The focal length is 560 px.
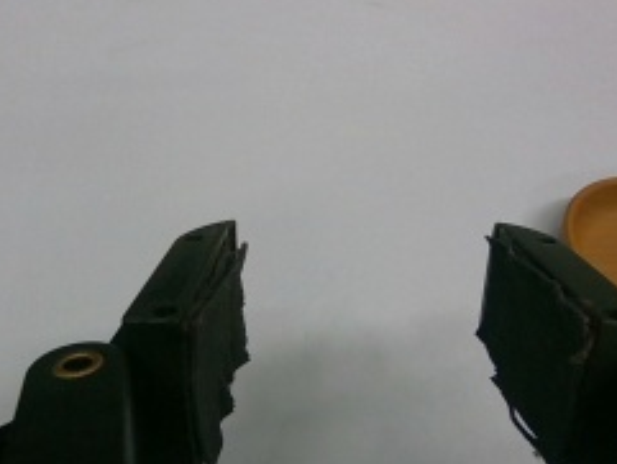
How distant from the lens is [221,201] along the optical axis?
0.205 meters

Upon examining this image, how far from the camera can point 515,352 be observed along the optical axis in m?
0.094

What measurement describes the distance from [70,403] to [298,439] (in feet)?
0.314

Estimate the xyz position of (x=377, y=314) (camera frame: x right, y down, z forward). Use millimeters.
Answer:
(22, 26, 177)

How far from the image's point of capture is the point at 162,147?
0.222 meters

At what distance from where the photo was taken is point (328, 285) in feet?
0.600

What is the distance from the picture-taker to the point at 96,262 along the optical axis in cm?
18.3

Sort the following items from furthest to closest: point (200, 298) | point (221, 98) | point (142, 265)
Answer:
point (221, 98) → point (142, 265) → point (200, 298)

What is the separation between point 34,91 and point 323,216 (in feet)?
0.457

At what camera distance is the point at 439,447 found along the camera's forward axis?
150mm

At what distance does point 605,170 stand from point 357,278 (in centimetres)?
12.3

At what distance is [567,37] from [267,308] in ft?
0.767

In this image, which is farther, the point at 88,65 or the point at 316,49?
the point at 316,49

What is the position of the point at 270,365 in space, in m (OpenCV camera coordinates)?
(-0.011, 0.039, 0.163)

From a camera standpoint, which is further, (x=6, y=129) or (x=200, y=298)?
(x=6, y=129)

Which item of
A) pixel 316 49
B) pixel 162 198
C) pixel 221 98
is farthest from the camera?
pixel 316 49

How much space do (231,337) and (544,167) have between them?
0.179m

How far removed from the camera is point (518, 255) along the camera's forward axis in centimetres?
9.5

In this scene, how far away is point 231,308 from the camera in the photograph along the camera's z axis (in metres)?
0.093

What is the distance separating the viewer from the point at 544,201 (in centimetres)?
21.5

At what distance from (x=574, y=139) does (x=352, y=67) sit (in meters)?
0.105

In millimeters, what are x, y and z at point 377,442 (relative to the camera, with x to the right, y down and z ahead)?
(19, 57, 149)

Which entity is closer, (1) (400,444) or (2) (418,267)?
(1) (400,444)
